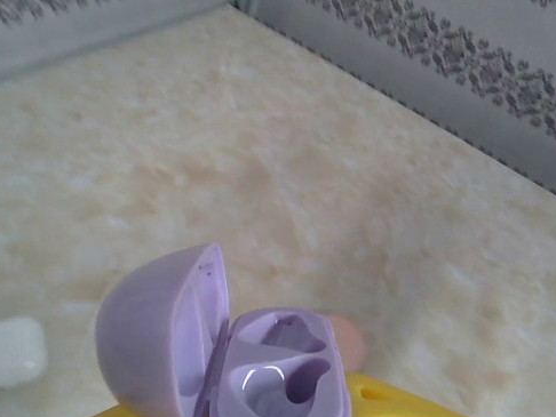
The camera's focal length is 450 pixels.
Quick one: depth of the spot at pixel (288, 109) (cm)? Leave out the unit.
57.3
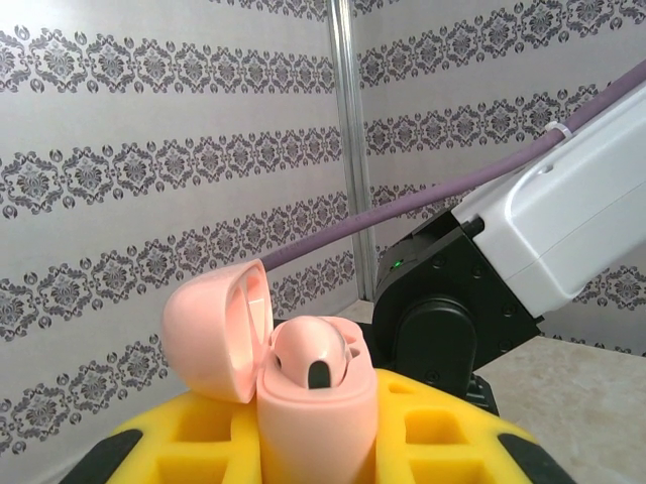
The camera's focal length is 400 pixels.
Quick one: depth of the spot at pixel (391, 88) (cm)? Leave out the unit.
76.5
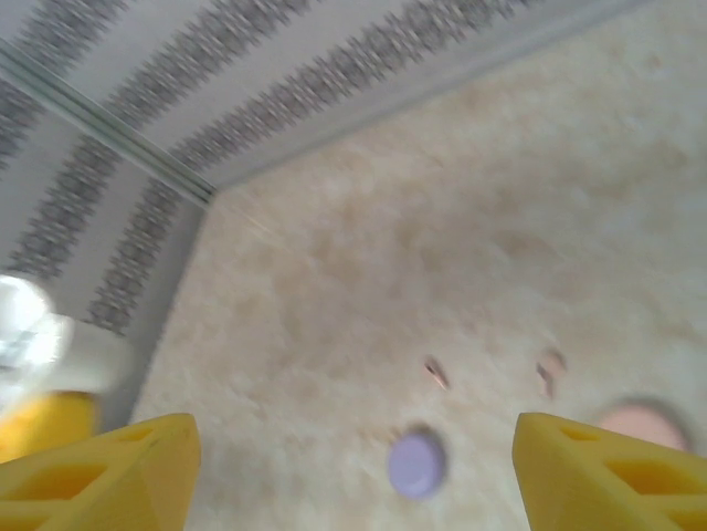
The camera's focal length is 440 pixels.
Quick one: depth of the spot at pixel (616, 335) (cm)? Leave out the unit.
31.4
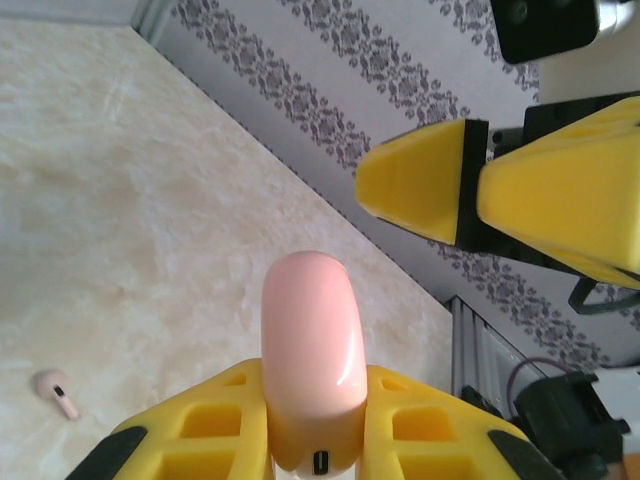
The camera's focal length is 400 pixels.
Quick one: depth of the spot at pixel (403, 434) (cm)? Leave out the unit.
7.1
